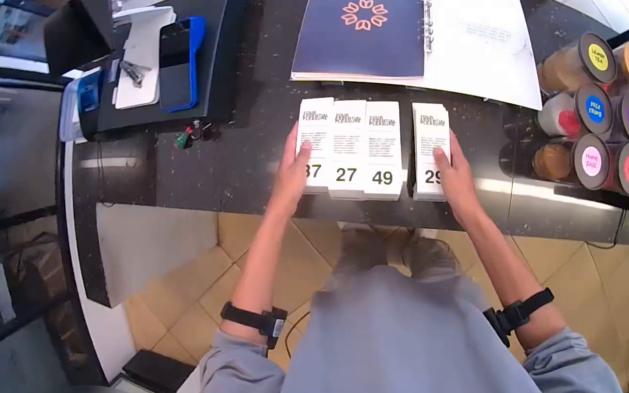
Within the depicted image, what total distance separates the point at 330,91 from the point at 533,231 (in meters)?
0.524

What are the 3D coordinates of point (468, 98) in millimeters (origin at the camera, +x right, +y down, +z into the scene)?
(296, -202, 515)

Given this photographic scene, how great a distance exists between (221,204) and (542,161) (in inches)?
26.73

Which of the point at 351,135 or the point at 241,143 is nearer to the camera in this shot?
the point at 351,135

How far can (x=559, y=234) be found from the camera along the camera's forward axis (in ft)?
1.690

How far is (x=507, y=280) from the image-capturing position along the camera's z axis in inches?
13.74

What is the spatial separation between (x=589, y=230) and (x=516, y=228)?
24.0 cm

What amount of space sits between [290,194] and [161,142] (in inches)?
15.51

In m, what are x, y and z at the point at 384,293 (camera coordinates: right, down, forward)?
(0.114, 0.160, 0.467)

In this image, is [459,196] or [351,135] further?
[351,135]

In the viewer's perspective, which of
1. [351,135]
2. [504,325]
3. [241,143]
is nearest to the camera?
[504,325]

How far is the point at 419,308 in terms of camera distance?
390mm

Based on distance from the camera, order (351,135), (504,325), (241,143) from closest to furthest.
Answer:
(504,325) → (351,135) → (241,143)

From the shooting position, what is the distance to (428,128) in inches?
19.65

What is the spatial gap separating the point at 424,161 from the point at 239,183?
1.214 feet

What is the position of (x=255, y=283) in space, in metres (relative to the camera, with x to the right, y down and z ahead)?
(-0.087, 0.123, 0.416)

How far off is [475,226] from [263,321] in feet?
1.131

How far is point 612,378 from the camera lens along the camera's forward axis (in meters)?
0.154

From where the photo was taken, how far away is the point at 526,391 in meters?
0.172

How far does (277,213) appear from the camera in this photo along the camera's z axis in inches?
18.47

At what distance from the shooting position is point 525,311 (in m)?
0.323

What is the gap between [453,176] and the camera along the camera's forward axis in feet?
1.425
